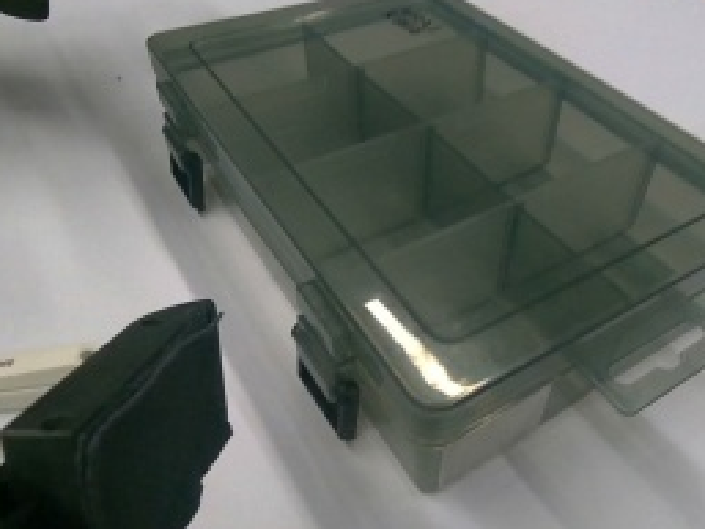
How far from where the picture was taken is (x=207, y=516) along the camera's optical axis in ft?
0.511

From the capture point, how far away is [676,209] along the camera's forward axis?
16.9cm

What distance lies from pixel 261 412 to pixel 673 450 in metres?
0.119

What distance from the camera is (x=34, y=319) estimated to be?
0.208 metres

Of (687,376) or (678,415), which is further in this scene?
(678,415)

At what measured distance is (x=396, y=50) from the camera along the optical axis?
0.254 meters

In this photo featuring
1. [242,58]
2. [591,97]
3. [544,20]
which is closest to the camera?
[591,97]

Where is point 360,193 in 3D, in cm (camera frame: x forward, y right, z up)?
(20.7, 0.3, 2.4)

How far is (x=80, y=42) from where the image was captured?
353 millimetres

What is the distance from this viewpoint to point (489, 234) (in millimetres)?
164

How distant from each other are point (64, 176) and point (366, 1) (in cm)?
14.9

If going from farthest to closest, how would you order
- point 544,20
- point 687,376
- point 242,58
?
1. point 544,20
2. point 242,58
3. point 687,376

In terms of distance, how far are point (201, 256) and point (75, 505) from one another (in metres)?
0.169

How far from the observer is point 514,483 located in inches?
6.15

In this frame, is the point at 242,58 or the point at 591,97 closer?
the point at 591,97

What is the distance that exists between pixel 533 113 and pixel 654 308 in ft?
0.350

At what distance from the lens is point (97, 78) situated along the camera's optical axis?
32.5cm

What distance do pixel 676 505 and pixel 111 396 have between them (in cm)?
14.8

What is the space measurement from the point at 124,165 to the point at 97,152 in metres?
0.018

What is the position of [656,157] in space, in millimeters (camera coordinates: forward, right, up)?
(184, 98, 35)

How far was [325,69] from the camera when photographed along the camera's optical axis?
261 mm

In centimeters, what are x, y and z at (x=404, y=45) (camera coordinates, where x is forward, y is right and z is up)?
(25.5, 2.3, 9.3)

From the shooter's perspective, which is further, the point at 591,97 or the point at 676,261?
the point at 591,97
